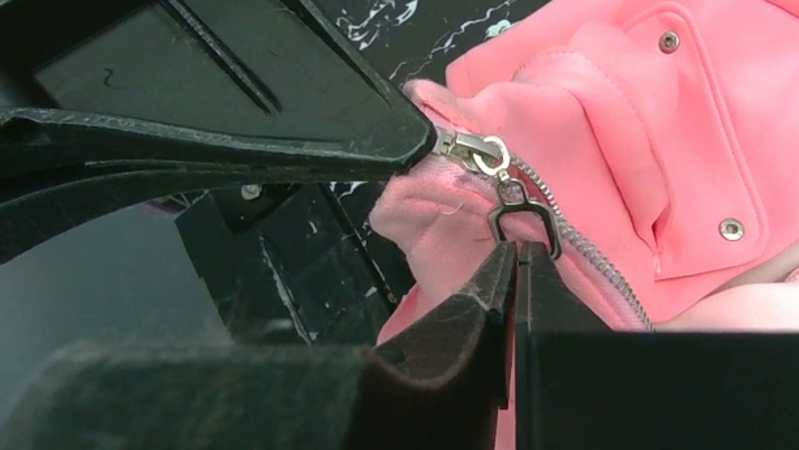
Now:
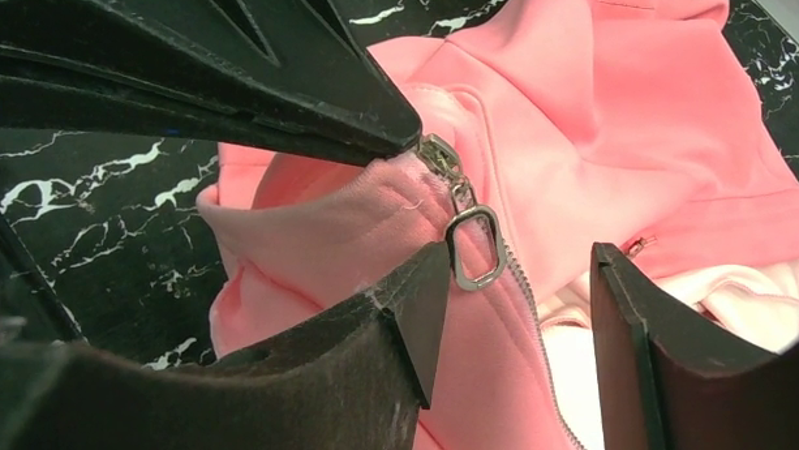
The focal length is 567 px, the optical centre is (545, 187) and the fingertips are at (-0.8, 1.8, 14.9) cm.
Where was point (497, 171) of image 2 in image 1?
[717, 98]
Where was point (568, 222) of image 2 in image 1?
out of view
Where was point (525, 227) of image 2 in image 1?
[759, 161]
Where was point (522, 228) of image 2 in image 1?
[755, 163]
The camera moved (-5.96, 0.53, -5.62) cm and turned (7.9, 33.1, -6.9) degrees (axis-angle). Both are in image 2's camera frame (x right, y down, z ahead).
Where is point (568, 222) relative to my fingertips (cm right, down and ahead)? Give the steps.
In image 1: out of view, so can't triangulate
Estimated depth ≈ 41.1 cm
Right of the camera = (x - centre x) × depth / focal length = (568 - 545) × 41.1 / 567 = 1.7 cm
Down from the camera = (y - centre y) × depth / focal length = (222 - 187) × 41.1 / 567 = 2.5 cm
Offset = (right, down, depth) - fingertips = (1.7, 2.5, 41.1) - (-0.8, 1.8, 14.9) = (2.5, 0.7, 26.2) cm
Would the fingertips close on that exact spot? no
